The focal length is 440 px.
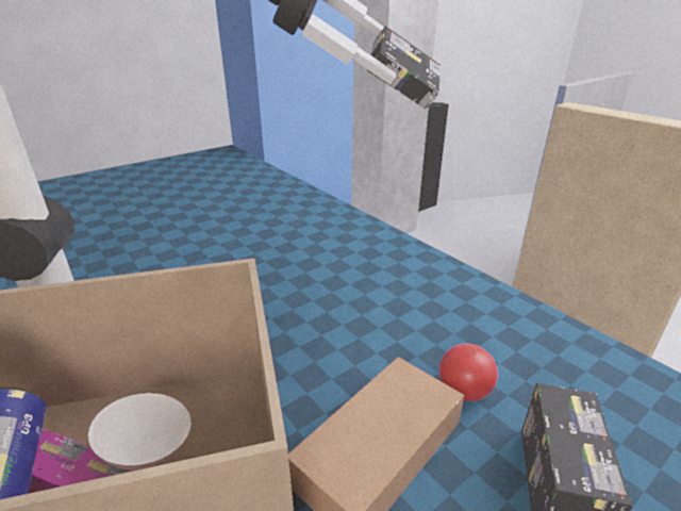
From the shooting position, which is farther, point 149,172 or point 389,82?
point 149,172

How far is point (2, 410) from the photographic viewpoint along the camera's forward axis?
0.40 meters

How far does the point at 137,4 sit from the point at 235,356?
2.41m

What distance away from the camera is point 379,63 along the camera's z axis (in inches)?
20.16

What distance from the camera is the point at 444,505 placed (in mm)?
436

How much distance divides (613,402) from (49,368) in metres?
0.68

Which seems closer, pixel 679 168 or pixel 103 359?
pixel 103 359

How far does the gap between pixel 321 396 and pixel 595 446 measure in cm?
29.8

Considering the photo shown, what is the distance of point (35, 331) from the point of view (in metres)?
0.48

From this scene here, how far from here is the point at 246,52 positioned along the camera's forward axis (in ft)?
4.24

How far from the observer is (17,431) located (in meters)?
0.40

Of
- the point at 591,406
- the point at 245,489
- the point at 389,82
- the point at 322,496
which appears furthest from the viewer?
the point at 389,82

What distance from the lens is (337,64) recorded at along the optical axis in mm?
1437

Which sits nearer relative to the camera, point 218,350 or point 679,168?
point 218,350

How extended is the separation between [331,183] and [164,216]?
73.6 cm

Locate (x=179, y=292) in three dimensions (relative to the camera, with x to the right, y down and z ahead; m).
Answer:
(-0.185, 0.042, 0.505)

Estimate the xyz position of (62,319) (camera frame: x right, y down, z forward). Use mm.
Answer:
(-307, 71, 485)

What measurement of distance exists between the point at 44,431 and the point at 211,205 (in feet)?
2.22

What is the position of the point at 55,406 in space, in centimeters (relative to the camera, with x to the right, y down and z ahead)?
(-34.8, 18.4, 53.8)

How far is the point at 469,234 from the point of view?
9.346 ft

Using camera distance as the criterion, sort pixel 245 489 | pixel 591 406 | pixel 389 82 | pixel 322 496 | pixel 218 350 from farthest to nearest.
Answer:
pixel 218 350 → pixel 389 82 → pixel 591 406 → pixel 322 496 → pixel 245 489

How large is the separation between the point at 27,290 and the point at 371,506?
407 millimetres

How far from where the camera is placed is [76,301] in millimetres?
479
